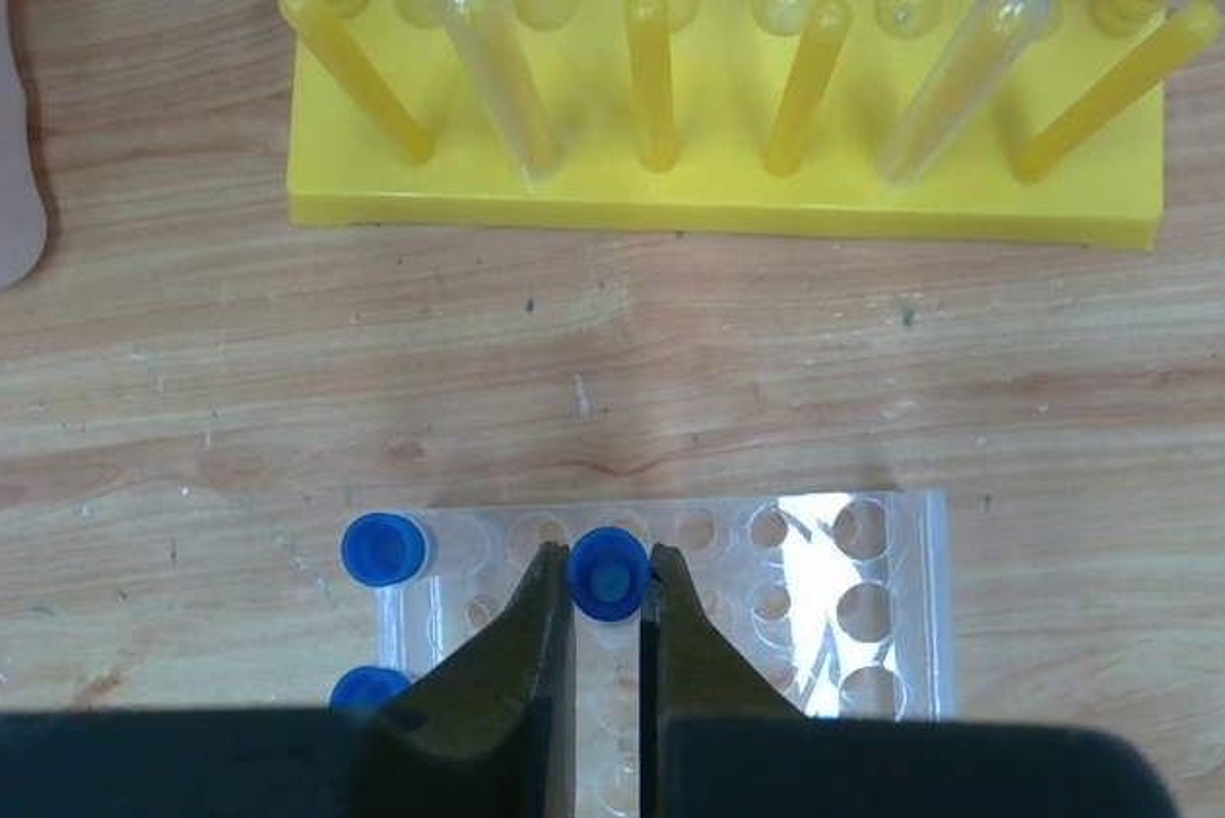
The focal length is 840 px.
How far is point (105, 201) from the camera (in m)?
0.236
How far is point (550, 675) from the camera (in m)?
0.093
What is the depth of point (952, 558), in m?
0.223
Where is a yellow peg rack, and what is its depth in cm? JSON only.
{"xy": [645, 140], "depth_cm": 20.4}
